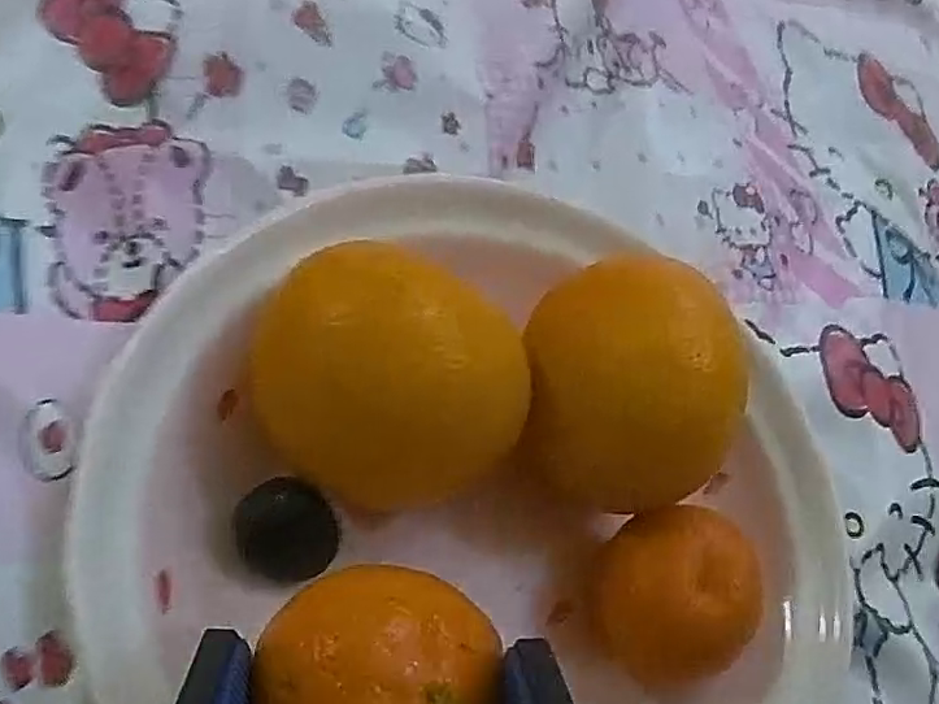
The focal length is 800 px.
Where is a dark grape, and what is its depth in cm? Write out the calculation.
Location: (287, 528)
Edges: (237, 556), (334, 507)
Size in the image = √((334 - 237)² + (556 - 507)²) = 109 px
Physical size ≈ 2.5 cm
Distance from the camera = focal length · physical size / size in the image = 800 · 2.5 / 109 = 18.3 cm
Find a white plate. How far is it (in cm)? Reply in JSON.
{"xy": [135, 456], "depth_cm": 16.6}
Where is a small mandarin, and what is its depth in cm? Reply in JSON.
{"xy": [681, 592], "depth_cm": 17.5}
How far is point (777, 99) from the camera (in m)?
0.266
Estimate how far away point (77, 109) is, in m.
0.195
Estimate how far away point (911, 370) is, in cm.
23.1
